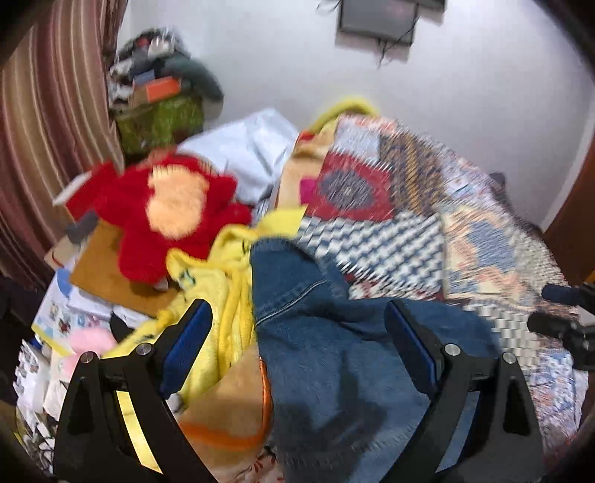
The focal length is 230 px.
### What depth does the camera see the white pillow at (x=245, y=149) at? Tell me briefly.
Around 65 centimeters.

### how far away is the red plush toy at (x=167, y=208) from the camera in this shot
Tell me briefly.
Somewhere near 34 centimeters.

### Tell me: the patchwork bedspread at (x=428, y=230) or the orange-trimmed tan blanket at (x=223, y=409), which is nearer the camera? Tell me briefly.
The orange-trimmed tan blanket, it seems.

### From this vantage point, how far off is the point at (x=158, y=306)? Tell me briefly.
Around 33 centimeters.

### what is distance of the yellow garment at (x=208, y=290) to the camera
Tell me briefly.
It's roughly 24 centimeters from the lens.

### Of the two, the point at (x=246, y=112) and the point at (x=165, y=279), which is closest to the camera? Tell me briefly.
I'd say the point at (x=165, y=279).

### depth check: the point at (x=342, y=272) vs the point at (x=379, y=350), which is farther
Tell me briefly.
The point at (x=342, y=272) is deeper.

